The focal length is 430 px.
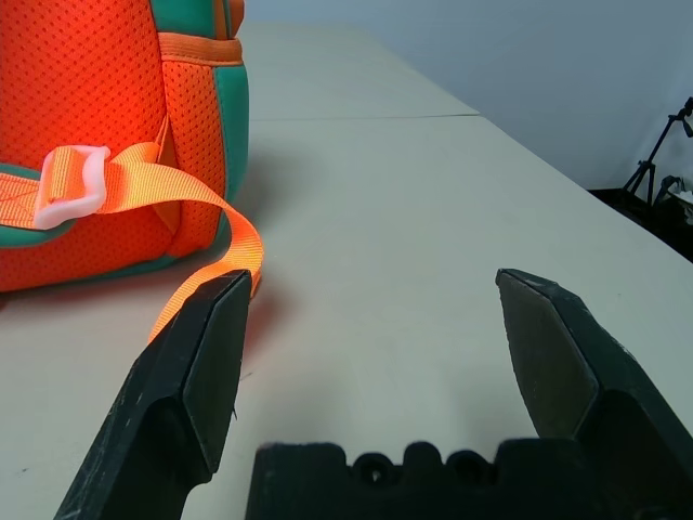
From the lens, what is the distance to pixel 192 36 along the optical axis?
206 mm

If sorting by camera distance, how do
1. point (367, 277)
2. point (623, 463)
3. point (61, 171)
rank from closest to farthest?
1. point (623, 463)
2. point (61, 171)
3. point (367, 277)

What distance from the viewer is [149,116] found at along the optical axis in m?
0.202

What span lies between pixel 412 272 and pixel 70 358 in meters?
0.189

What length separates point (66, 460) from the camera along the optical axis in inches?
6.25

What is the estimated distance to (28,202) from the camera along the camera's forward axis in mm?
176

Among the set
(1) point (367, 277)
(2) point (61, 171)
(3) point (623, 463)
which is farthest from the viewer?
(1) point (367, 277)

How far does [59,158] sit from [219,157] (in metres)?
0.074

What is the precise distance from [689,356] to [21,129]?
34.6 cm

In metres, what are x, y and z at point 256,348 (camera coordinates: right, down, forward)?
(-0.042, 0.044, 0.210)

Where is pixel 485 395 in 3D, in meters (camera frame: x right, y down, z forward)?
(0.067, 0.063, 0.194)

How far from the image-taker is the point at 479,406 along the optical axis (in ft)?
0.622

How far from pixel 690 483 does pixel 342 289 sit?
19.5 centimetres

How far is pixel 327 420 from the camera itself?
0.588 feet

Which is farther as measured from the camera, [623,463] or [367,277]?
[367,277]

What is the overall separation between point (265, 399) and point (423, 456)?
0.135 metres

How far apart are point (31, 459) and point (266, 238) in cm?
16.9

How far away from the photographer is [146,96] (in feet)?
0.656

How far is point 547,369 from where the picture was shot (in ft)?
0.315

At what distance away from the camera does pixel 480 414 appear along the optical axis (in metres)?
0.186

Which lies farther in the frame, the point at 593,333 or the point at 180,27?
the point at 180,27

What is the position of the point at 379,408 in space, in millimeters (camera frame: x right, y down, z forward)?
(17, 65, 185)

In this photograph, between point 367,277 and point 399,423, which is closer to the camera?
point 399,423
